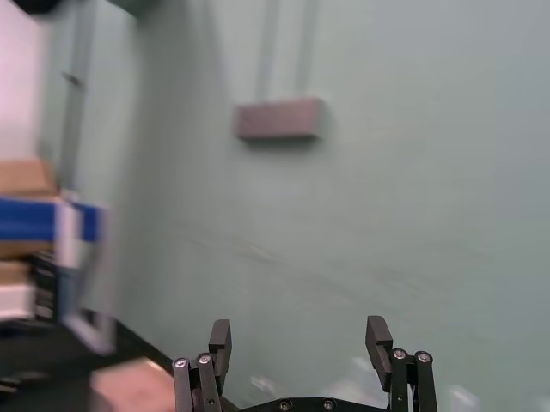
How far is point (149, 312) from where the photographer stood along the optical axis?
47.64 inches

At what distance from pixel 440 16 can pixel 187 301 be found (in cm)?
98.5

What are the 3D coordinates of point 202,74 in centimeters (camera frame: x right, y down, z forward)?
(-24.5, -44.3, 108.7)

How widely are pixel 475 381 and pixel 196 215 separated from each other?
0.822 metres

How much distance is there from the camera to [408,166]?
0.651 metres

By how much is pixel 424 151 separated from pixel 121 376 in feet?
2.063

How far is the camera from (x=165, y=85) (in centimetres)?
122.5

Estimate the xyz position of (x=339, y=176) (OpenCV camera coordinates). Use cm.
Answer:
(13.4, -7.8, 74.8)

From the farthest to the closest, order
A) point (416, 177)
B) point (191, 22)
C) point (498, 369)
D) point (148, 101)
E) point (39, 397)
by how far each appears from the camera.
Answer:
point (148, 101) > point (191, 22) > point (416, 177) > point (498, 369) > point (39, 397)

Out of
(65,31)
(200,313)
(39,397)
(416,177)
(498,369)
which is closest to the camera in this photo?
(39,397)

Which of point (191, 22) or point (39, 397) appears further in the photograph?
point (191, 22)

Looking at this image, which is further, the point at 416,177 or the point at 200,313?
the point at 200,313

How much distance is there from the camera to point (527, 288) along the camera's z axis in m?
0.523

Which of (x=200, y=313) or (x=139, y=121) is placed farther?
(x=139, y=121)

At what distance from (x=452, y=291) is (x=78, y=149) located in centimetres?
181.6

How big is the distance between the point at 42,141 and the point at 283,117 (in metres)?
2.082

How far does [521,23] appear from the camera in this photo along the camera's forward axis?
0.547m

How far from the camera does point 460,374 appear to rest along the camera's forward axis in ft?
1.879

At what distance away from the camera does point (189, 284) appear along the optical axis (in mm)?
1068

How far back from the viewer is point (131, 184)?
4.412ft

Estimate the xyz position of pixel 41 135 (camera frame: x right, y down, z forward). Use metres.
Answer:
(-1.556, -0.503, 2.203)

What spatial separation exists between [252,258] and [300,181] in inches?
9.79

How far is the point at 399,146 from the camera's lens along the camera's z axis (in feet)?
2.184
